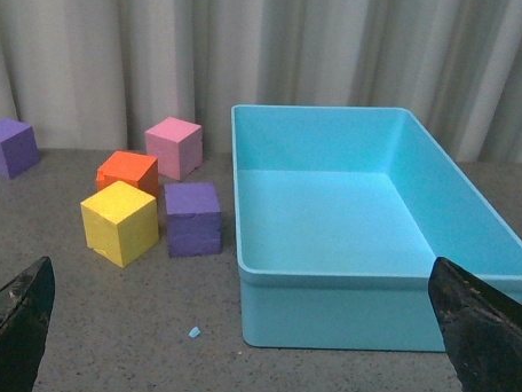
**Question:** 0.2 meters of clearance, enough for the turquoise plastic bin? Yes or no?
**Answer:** no

